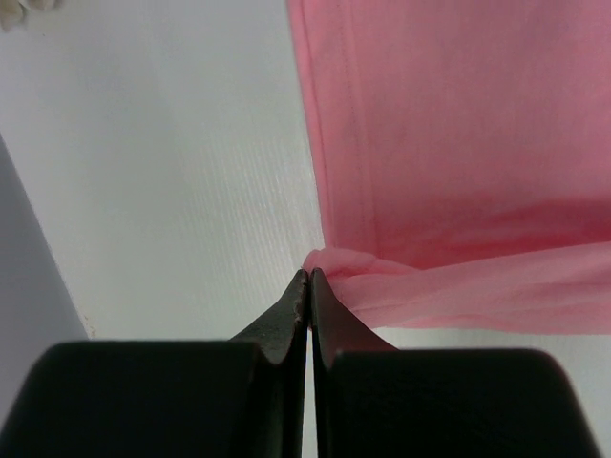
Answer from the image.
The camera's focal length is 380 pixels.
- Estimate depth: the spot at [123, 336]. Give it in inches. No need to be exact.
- 11 inches
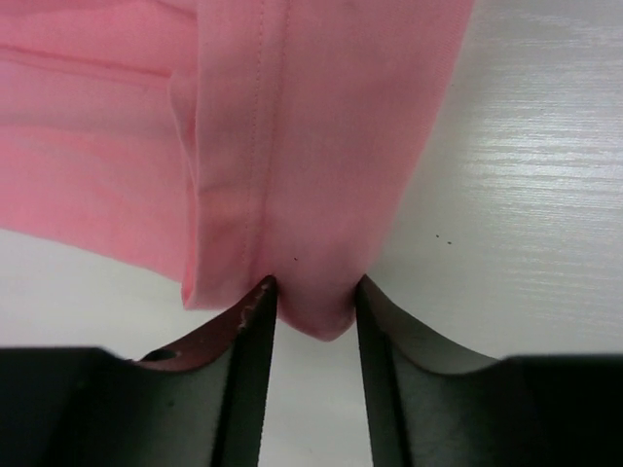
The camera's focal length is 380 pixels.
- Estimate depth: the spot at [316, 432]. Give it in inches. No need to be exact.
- 8 inches
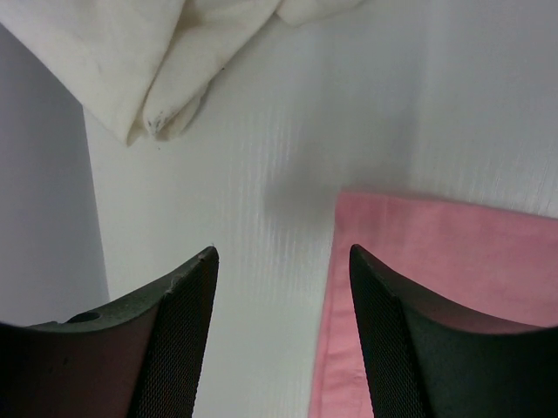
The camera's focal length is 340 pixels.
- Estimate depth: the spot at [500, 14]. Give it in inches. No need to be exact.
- 5 inches
